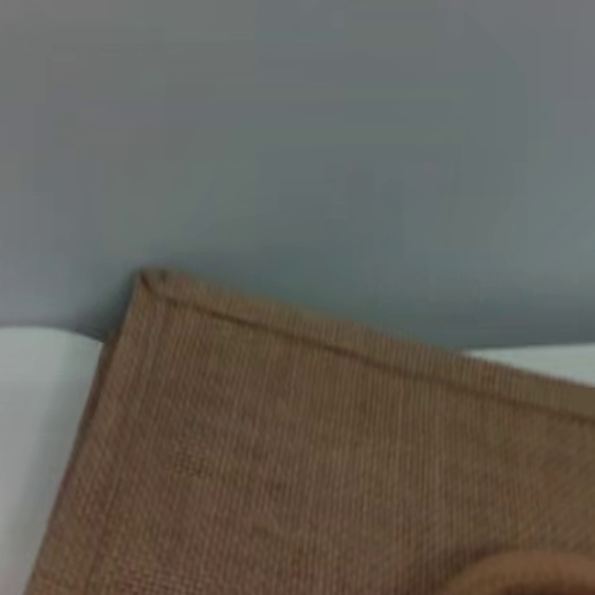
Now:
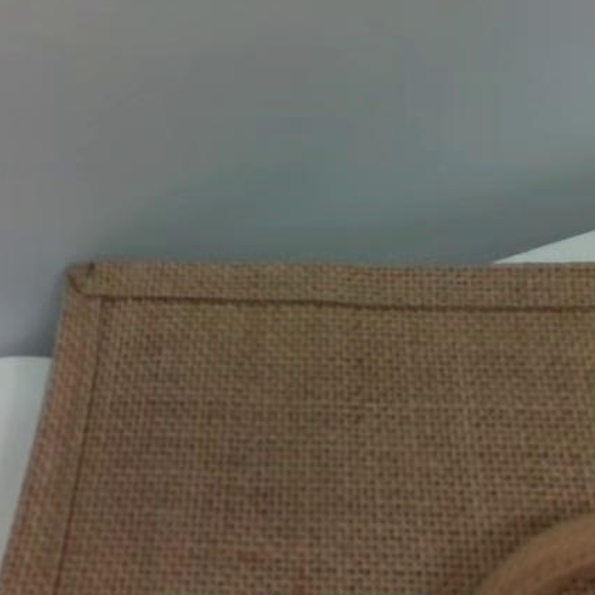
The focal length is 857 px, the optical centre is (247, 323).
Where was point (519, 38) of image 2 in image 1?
[534, 194]
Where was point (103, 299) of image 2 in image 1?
[168, 302]
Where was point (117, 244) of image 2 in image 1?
[187, 261]
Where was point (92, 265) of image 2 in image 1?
[164, 273]
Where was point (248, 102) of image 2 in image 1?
[332, 183]
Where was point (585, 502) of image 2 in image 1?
[516, 546]
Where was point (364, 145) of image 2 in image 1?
[399, 239]
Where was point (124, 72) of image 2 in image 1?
[254, 136]
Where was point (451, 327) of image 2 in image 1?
[435, 396]
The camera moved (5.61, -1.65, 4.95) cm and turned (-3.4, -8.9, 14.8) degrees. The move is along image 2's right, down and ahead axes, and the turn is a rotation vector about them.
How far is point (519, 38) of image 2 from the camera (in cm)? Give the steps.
Same point in image 1: (534, 194)
Lens distortion: small
With the camera's turn undone = (534, 194) rotated by (3.4, 8.9, -14.8) degrees = (641, 39)
Disparity in x = 641 - 519 = 122 px
Pixels from centre = 641 - 247 = 394 px
Depth = (focal length * move right - pixels from centre * move ahead) / disparity = (857 * 5.61 - 394 * 4.95) / 122 = (4807.77 - 1950.3) / 122 = 2857.47 / 122 = 23.4 cm
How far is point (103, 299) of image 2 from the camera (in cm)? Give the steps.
Same point in image 1: (168, 302)
Lens distortion: small
With the camera's turn undone = (168, 302) rotated by (3.4, 8.9, -14.8) degrees = (291, 255)
Disparity in x = 291 - 103 = 188 px
Pixels from centre = 291 - 247 = 44 px
Depth = (focal length * move right - pixels from centre * move ahead) / disparity = (857 * 5.61 - 44 * 4.95) / 188 = (4807.77 - 217.8) / 188 = 4589.97 / 188 = 24.4 cm
